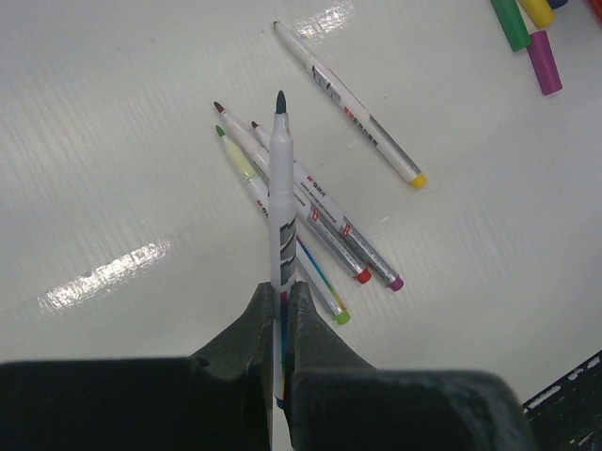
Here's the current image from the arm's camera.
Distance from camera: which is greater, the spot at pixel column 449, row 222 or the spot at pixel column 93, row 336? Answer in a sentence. When the spot at pixel column 449, row 222 and the spot at pixel column 93, row 336 are compared by camera distance, the farther is the spot at pixel column 449, row 222.
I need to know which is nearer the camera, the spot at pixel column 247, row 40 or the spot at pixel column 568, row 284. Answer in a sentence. Looking at the spot at pixel column 247, row 40 and the spot at pixel column 568, row 284, what sits nearer the lens is the spot at pixel column 247, row 40.
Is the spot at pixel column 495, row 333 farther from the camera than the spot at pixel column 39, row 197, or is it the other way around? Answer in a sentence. Measured from the camera, the farther of the spot at pixel column 495, row 333 and the spot at pixel column 39, row 197 is the spot at pixel column 495, row 333.
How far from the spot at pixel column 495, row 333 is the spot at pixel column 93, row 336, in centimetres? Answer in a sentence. The estimated distance from the spot at pixel column 495, row 333 to the spot at pixel column 93, row 336 is 25 centimeters.
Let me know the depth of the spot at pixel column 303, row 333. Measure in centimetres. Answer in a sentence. The distance from the camera to the spot at pixel column 303, row 333 is 9 centimeters.
